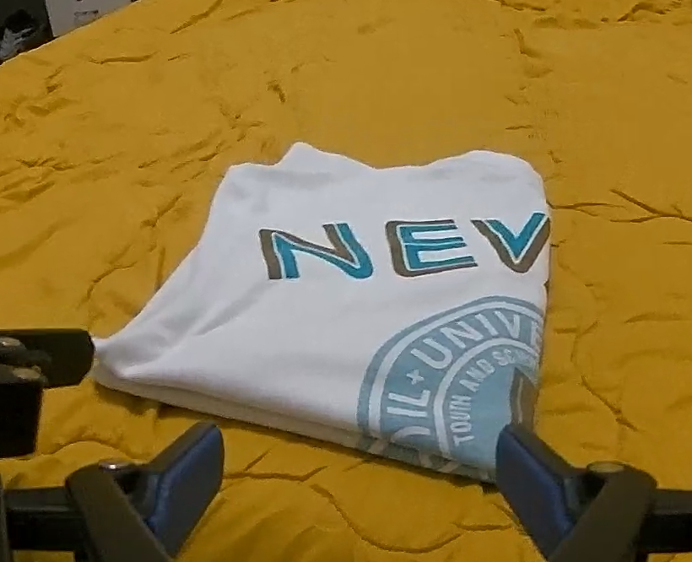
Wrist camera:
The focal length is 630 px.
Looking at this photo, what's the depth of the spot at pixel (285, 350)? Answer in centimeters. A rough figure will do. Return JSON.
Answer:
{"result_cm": 33}
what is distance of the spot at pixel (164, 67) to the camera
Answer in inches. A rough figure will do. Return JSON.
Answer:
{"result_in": 32}
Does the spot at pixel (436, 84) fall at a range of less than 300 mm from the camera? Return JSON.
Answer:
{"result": false}
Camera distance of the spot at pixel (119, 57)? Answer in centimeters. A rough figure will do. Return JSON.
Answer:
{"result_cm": 87}
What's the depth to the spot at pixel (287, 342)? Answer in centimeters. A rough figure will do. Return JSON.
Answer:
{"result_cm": 34}
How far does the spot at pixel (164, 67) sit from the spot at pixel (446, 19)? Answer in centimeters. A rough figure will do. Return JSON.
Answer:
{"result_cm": 45}
